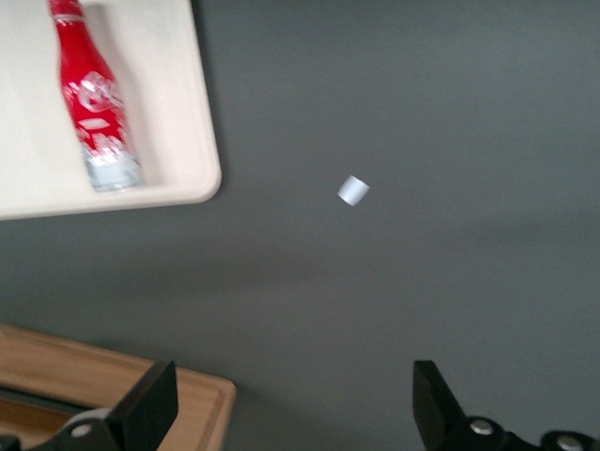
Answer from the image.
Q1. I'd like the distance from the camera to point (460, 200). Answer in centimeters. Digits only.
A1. 46.1

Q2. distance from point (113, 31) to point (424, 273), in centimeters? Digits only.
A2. 43.8

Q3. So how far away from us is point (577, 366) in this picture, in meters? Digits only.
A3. 0.528

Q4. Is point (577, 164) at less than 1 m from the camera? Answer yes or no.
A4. Yes.

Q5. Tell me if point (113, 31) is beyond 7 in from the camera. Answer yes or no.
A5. Yes.

